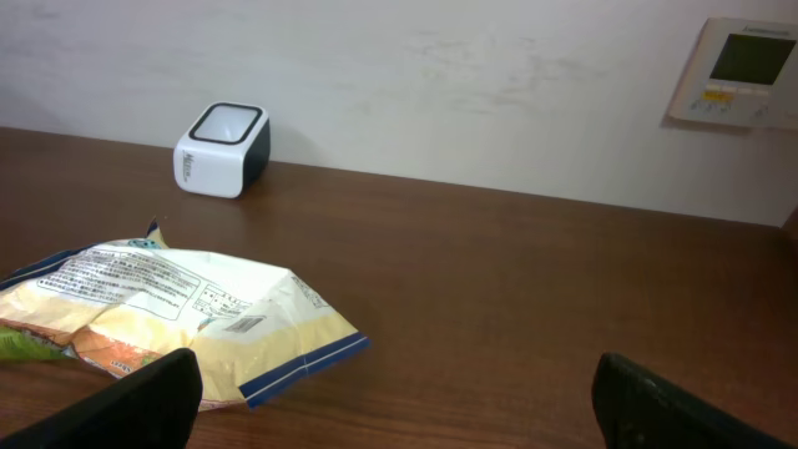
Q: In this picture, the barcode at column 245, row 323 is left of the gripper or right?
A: Left
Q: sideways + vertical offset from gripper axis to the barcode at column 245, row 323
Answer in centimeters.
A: Left: 9.6 centimeters, then down: 9.2 centimeters
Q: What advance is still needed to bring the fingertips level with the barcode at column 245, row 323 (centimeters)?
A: 13.3 centimeters
